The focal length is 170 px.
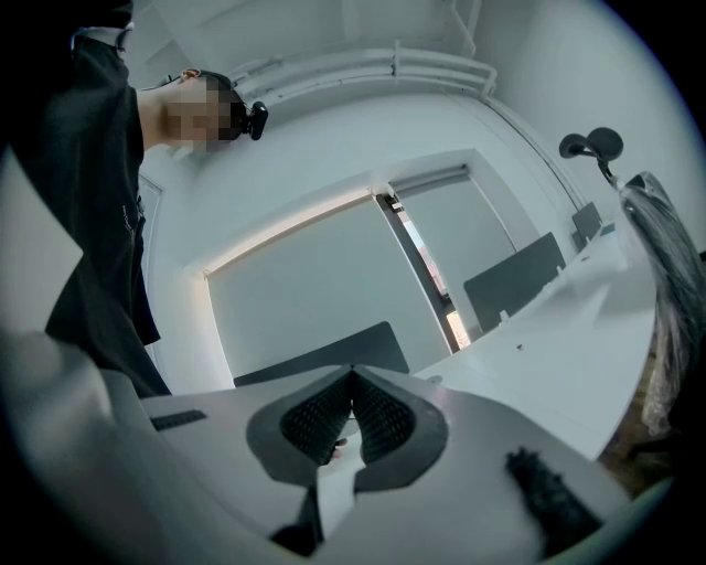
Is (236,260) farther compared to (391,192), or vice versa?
(391,192)

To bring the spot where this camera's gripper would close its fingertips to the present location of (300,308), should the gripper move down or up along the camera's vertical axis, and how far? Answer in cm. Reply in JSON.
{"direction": "down", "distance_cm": 8.6}

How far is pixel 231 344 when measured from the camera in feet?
2.609

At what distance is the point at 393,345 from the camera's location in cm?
61.2

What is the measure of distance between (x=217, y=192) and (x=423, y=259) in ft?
4.765

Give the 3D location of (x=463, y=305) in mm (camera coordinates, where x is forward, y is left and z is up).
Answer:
(849, -617, -134)

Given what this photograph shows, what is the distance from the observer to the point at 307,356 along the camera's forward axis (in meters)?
0.614

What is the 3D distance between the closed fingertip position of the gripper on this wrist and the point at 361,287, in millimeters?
750

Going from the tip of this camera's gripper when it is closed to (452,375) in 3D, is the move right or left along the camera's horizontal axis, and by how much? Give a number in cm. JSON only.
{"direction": "right", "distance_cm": 32.8}

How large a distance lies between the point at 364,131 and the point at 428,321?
130.0 cm

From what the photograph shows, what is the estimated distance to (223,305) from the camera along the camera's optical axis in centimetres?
84.3

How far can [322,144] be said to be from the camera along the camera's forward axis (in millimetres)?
911

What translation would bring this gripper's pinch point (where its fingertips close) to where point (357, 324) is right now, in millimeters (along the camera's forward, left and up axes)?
(710, -19, -164)

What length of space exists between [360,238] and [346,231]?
0.090 m

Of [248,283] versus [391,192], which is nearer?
[248,283]

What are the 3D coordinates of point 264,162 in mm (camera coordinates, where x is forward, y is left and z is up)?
(900, 616, 803)

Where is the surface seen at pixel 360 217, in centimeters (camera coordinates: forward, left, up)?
(94.3, -2.7, 37.5)

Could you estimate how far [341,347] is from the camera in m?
0.620

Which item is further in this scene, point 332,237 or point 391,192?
point 391,192

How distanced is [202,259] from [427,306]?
52.64 inches

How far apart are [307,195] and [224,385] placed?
113.9 centimetres

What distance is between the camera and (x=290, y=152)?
0.905m

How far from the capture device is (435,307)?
87.9cm

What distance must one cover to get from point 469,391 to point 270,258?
3.470 feet

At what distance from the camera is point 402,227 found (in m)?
1.030
